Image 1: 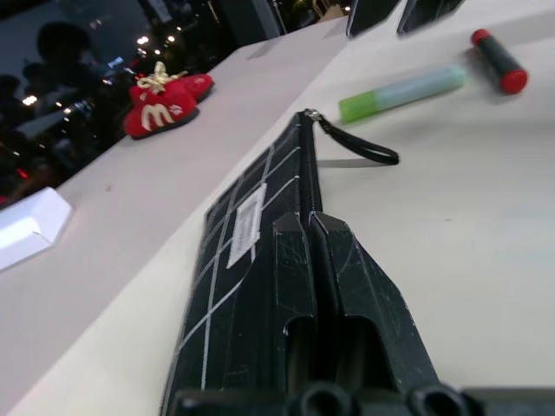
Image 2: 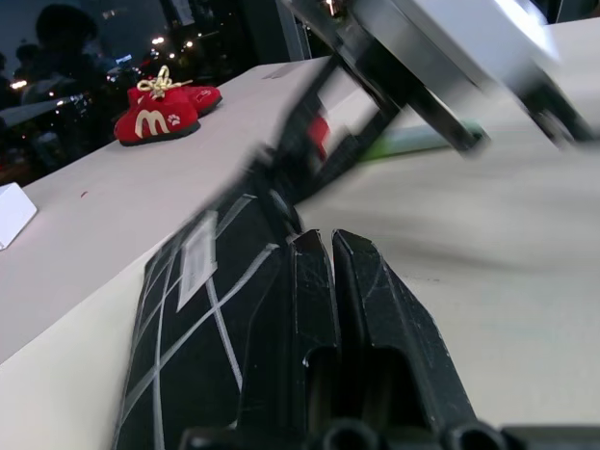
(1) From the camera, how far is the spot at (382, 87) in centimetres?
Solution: 15.4 centimetres
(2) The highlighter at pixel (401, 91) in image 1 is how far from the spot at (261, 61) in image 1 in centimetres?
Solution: 44.1 centimetres
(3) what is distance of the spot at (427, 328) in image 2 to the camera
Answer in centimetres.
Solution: 6.7 centimetres
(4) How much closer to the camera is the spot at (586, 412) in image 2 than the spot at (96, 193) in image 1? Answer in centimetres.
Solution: 35.0 centimetres
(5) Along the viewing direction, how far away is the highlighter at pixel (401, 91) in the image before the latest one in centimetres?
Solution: 30.5 centimetres
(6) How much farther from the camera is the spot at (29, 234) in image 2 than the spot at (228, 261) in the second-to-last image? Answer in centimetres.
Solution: 22.6 centimetres
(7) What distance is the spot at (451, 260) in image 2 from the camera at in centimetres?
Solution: 20.2 centimetres
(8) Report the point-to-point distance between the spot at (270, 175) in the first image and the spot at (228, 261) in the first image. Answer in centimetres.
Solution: 5.9 centimetres
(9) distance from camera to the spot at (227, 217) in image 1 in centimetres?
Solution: 21.8 centimetres
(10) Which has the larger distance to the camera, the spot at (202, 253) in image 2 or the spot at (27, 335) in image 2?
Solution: the spot at (27, 335) in image 2
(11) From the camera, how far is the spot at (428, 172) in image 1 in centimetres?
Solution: 22.7 centimetres
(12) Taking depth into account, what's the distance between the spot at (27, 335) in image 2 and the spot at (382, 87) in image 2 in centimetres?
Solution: 26.7 centimetres
